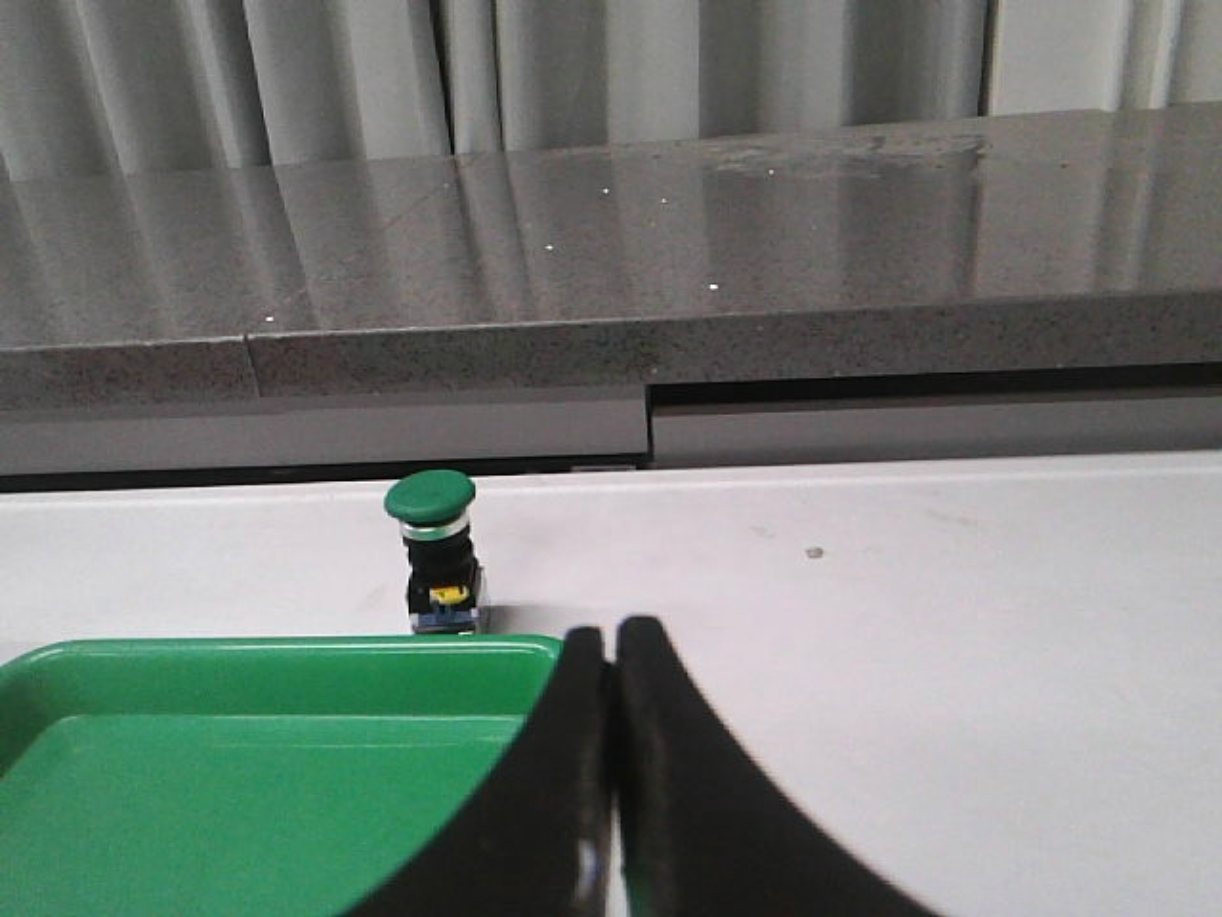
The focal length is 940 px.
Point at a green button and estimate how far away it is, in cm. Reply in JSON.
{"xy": [430, 497], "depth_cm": 39.1}
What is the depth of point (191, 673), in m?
0.392
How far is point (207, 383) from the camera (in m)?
0.545
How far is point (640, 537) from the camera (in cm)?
49.4
